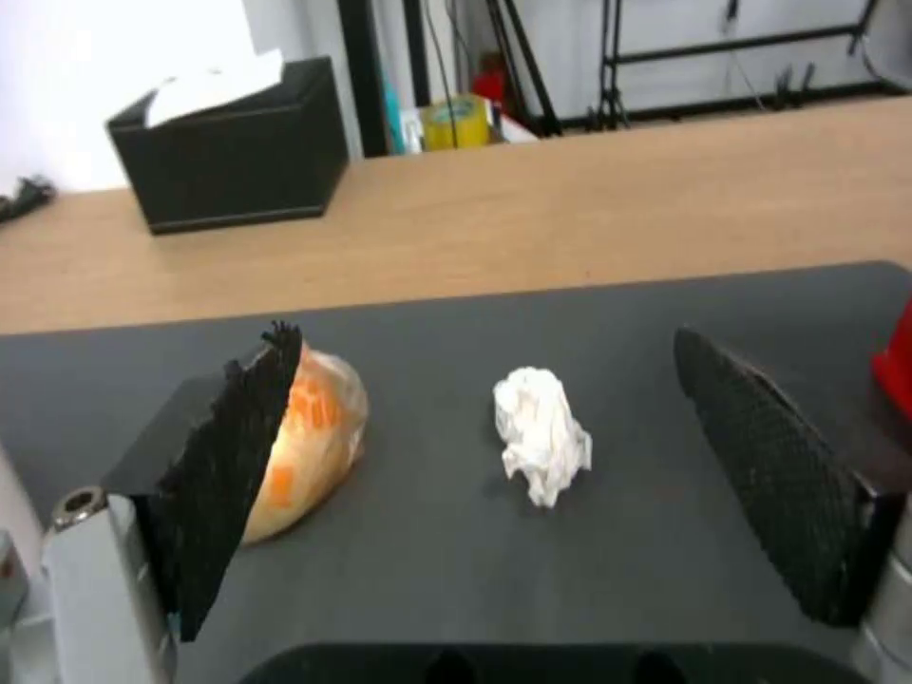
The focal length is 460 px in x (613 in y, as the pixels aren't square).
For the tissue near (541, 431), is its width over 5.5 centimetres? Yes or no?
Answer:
no
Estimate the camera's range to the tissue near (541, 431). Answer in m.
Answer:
0.226 metres
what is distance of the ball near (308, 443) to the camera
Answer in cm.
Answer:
22.8 centimetres
